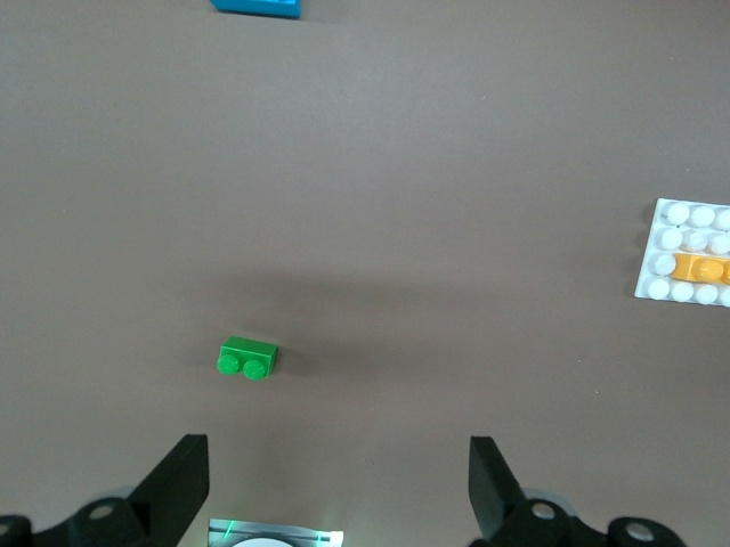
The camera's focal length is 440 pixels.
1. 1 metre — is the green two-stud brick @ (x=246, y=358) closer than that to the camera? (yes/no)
yes
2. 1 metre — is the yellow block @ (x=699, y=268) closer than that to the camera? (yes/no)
yes
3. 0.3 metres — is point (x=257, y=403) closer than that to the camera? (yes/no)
no
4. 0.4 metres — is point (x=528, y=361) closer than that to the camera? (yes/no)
no
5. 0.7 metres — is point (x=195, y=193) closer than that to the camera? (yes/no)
yes
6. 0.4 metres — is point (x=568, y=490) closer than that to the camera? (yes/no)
no
